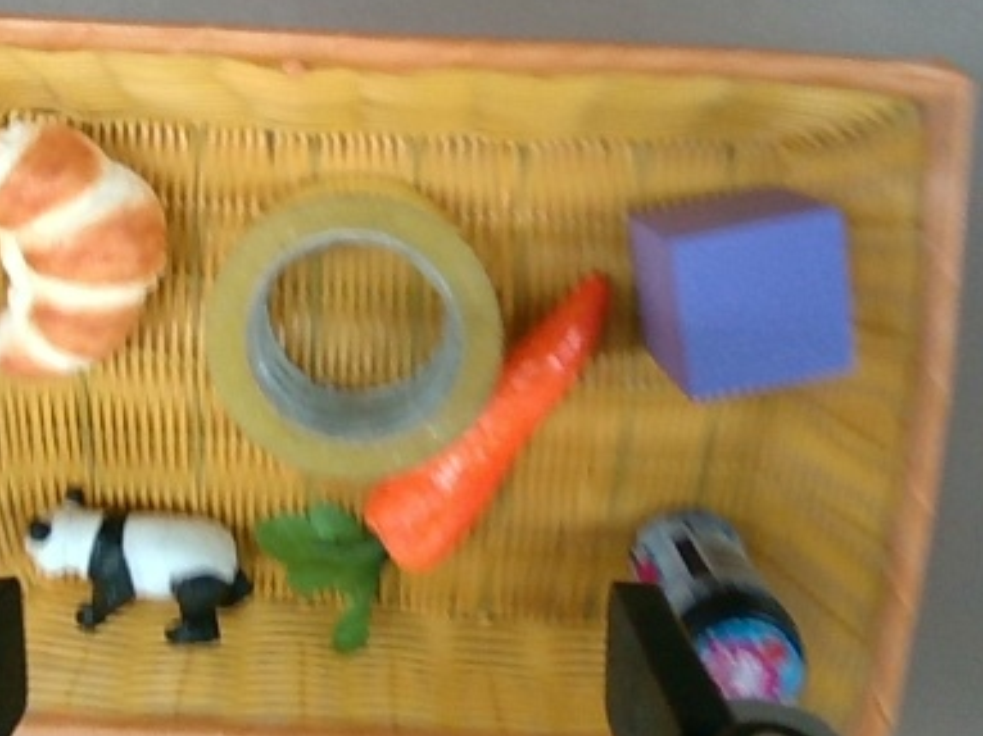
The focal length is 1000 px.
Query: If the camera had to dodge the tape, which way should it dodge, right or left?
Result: right
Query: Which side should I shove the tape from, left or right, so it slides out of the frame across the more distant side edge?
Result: left
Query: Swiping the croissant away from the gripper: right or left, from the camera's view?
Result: left
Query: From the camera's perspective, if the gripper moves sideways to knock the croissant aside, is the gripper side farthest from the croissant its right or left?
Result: right
